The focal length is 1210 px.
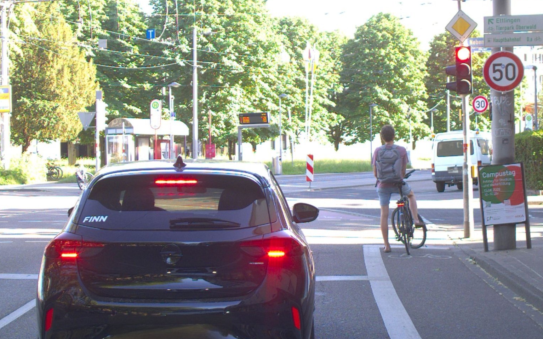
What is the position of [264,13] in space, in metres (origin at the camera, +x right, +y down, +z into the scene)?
(-0.45, -9.80, 76.51)

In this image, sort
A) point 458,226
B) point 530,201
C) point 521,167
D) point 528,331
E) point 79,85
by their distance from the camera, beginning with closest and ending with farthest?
1. point 528,331
2. point 458,226
3. point 530,201
4. point 521,167
5. point 79,85

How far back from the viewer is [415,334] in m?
10.1

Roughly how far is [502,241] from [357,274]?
5928 millimetres

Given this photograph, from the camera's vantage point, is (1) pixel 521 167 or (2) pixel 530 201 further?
(1) pixel 521 167

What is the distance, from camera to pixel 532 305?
470 inches

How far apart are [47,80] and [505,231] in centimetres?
4445

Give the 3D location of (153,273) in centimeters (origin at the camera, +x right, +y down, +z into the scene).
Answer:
(-68, 60, 702)

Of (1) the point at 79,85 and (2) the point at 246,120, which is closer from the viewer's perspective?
(1) the point at 79,85

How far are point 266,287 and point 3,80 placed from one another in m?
58.8

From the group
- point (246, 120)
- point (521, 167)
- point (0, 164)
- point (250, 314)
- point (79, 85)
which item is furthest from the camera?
point (246, 120)

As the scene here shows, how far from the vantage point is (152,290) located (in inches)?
273

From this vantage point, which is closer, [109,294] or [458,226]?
[109,294]

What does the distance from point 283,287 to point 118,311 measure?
3.13 feet

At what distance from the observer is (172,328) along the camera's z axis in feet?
22.6

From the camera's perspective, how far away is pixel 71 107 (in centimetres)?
6336

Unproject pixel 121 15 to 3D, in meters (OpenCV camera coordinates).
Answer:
(-9.34, -9.55, 75.33)

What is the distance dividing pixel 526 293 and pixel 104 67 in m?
53.6

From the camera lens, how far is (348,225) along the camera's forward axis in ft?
78.2

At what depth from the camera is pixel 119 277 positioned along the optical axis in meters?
7.01

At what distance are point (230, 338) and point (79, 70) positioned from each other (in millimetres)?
57157

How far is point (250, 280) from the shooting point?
6961mm

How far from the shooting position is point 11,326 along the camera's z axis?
10.5 metres
